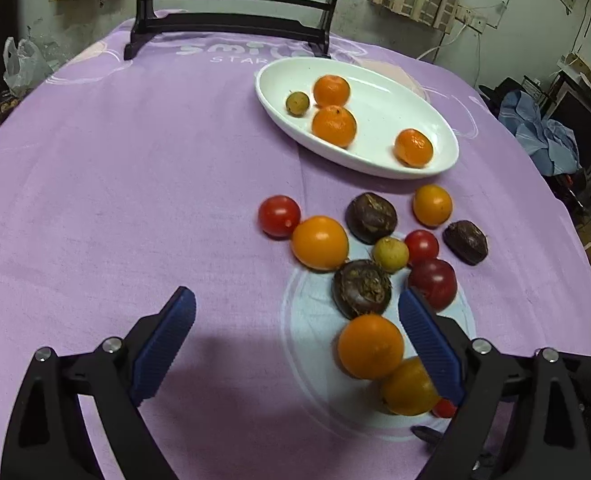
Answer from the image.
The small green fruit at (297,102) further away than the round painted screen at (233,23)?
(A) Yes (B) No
(B) No
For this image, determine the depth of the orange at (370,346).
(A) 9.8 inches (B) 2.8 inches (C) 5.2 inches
(C) 5.2 inches
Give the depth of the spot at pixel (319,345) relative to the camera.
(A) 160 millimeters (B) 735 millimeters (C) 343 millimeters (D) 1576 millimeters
(A) 160 millimeters
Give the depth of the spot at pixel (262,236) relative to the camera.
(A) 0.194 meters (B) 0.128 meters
(A) 0.194 meters
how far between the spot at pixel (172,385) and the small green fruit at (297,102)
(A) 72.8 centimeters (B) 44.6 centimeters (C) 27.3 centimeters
(C) 27.3 centimeters
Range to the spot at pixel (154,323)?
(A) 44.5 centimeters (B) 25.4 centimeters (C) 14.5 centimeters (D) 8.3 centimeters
(D) 8.3 centimeters
